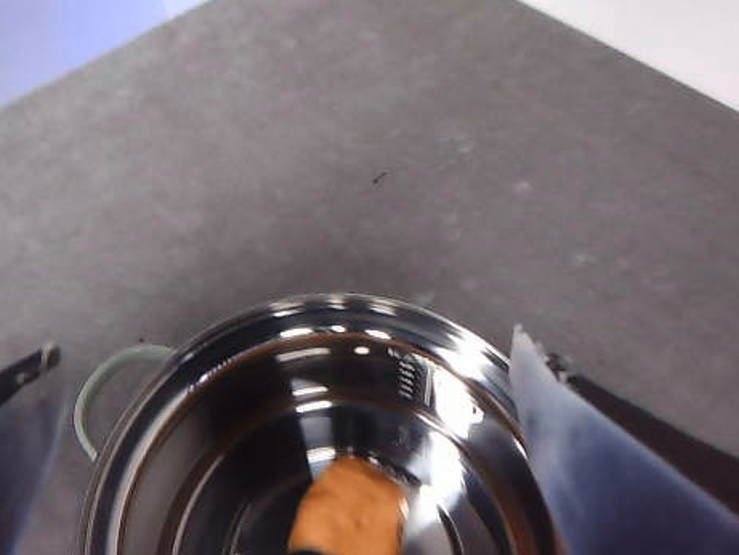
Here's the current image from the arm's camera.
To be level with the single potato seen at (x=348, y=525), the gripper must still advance 162 mm.
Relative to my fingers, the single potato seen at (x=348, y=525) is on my right.
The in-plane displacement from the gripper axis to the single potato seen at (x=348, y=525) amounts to 28 mm right and 193 mm down.
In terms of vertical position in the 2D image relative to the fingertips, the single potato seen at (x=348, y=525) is further down.
